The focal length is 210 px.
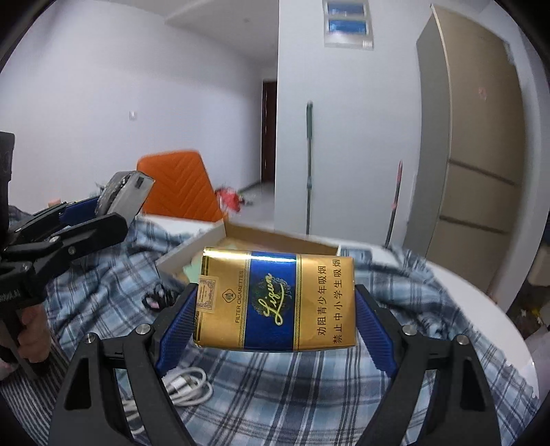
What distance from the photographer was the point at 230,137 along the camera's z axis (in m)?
3.036

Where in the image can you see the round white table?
[481, 298]

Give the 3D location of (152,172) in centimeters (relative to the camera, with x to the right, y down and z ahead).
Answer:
(-54.6, -25.7, 81.5)

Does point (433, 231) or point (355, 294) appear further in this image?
point (433, 231)

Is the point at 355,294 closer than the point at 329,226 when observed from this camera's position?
Yes

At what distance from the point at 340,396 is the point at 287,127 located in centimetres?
141.1

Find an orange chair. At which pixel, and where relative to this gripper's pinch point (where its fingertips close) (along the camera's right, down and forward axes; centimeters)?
(182, 185), offset (-44.0, -24.7, 80.2)

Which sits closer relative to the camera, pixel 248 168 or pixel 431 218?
pixel 431 218

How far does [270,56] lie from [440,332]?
3979 millimetres

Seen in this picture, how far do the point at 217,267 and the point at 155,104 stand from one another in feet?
7.325

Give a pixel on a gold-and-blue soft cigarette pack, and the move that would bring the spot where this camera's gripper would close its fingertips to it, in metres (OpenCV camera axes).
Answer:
(275, 300), offset (0.000, -0.001, -0.027)

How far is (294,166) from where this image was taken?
1.372 m

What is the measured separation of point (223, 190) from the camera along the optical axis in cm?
258.0

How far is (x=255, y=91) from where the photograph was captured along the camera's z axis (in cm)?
341.0

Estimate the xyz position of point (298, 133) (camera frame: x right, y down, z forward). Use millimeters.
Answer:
(160, -625, 1279)

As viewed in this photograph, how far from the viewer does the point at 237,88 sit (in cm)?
283.9

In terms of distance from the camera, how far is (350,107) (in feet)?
3.589

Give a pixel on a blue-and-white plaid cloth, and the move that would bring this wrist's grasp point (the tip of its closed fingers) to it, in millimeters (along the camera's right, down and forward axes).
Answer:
[309,387], offset (35, 122, 36)

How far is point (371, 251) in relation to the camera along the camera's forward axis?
0.416 meters

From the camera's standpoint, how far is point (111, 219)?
0.315ft

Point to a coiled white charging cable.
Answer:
[185,384]

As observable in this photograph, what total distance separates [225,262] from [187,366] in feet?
0.523
